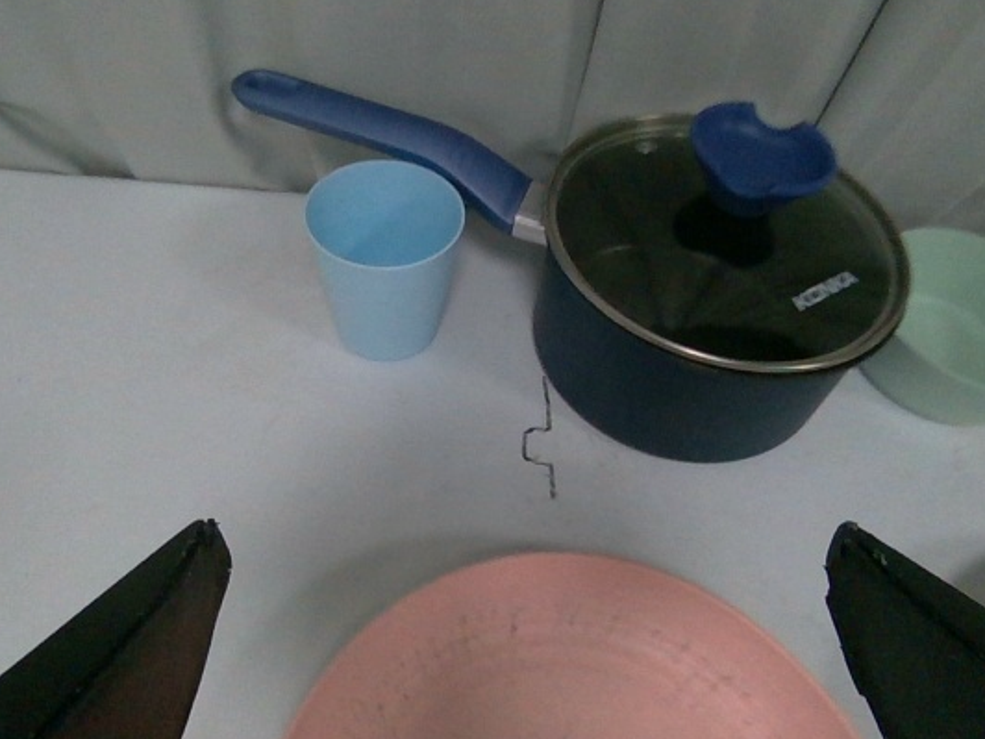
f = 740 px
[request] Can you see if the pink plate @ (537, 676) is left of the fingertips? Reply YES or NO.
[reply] NO
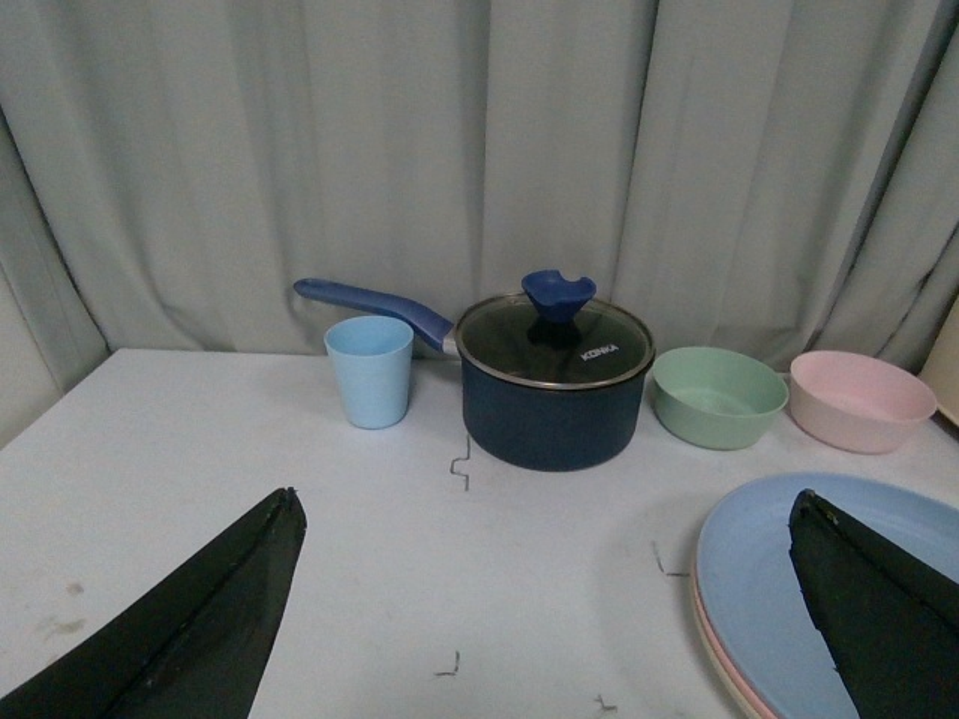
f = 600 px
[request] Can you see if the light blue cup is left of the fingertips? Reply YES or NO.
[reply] YES
